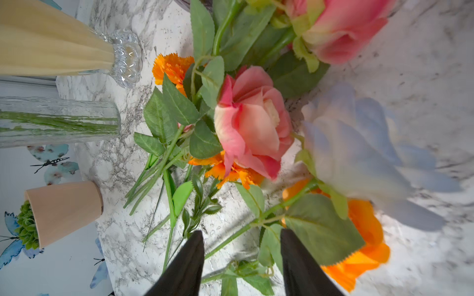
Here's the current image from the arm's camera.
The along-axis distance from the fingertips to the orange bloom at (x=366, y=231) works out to 12 millimetres.
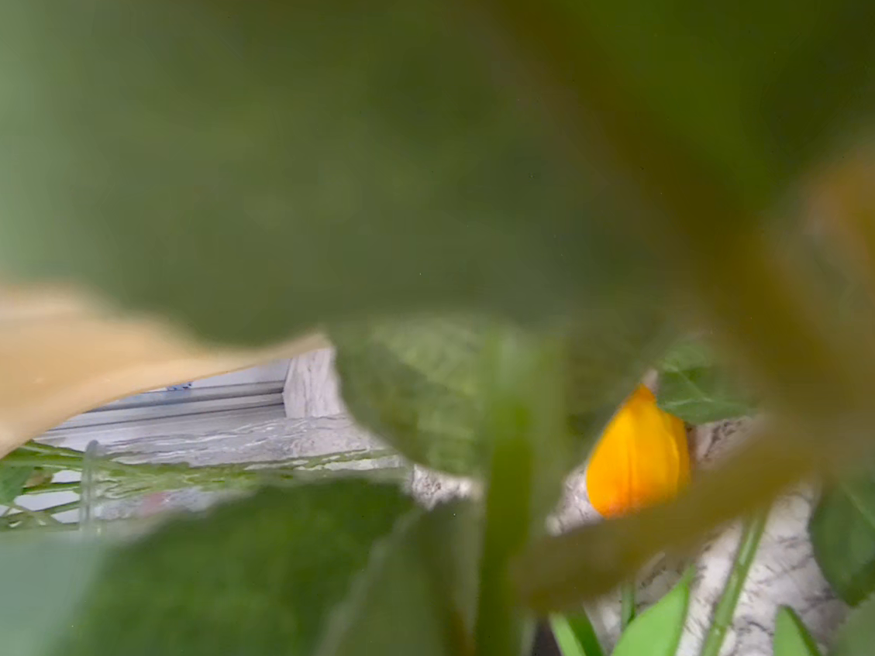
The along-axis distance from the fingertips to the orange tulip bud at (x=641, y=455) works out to 68 millimetres.
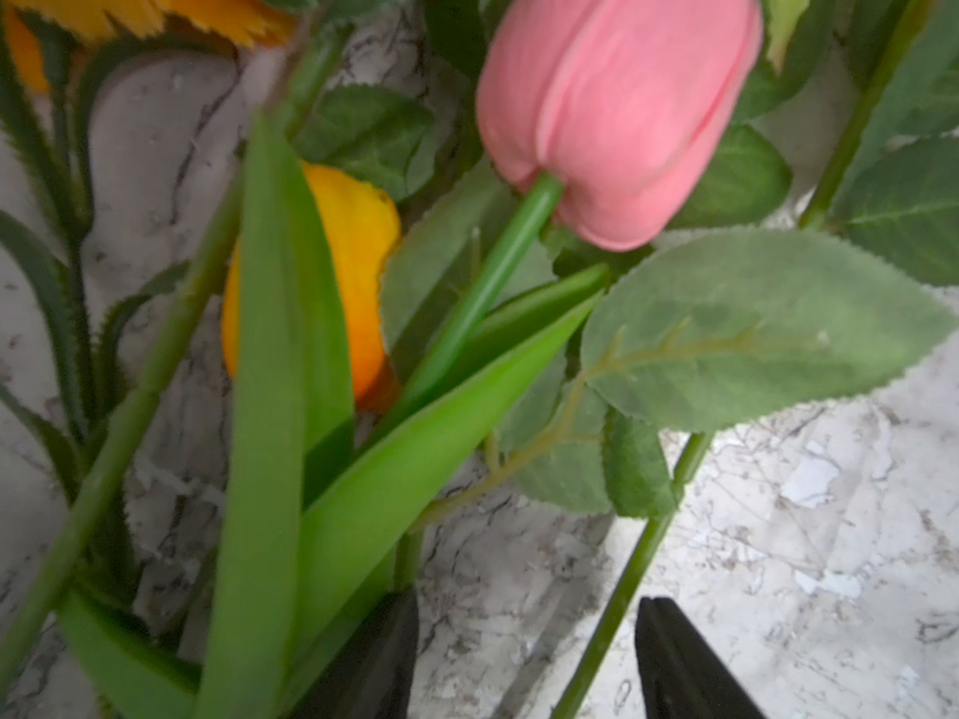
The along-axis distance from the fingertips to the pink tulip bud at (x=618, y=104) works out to 5 millimetres.
